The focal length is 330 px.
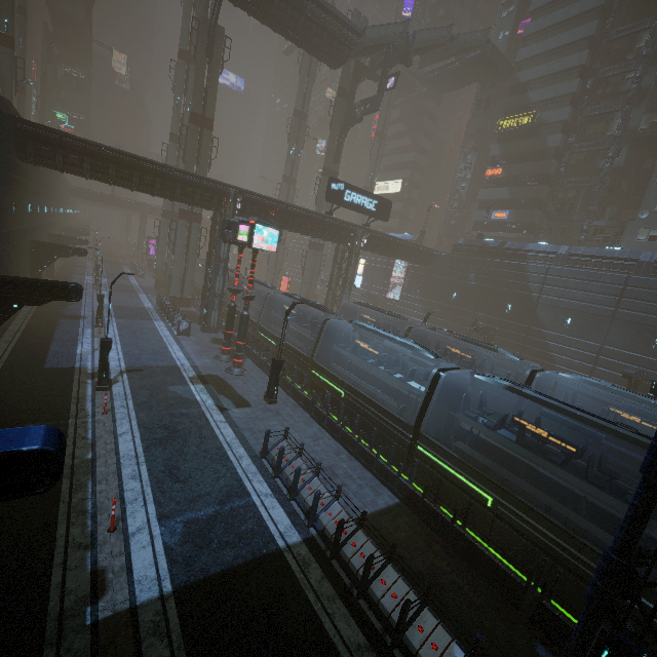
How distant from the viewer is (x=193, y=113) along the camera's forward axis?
103 ft

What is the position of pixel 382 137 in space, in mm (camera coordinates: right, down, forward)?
(9244, -32838, 56344)

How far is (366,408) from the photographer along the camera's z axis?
16.0 metres

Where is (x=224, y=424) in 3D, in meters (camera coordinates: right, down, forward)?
(-4.71, 4.33, 14.84)

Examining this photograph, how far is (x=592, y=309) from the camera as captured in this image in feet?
93.9

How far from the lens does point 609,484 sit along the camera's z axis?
394 inches

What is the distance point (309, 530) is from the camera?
32.9ft

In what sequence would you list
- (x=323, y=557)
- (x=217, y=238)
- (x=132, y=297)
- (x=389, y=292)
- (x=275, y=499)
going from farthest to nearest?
1. (x=389, y=292)
2. (x=132, y=297)
3. (x=217, y=238)
4. (x=275, y=499)
5. (x=323, y=557)

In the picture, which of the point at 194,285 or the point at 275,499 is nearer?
the point at 275,499

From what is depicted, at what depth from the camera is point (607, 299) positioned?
2784 cm

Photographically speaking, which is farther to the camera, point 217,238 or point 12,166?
point 217,238

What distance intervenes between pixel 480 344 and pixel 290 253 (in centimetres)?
5877

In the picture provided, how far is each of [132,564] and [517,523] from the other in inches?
432

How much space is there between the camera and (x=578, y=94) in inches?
1545

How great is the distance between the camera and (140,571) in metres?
7.85

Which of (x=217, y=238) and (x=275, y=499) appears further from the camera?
(x=217, y=238)

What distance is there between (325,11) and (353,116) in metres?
9.62

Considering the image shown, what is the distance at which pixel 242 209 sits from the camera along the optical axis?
88.4 feet

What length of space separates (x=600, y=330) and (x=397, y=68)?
5199 cm

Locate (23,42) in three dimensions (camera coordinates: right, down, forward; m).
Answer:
(-39.40, -36.88, 42.38)

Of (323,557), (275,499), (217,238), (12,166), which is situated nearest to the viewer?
(323,557)

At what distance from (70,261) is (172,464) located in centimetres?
5474

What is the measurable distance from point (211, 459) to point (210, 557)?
164 inches
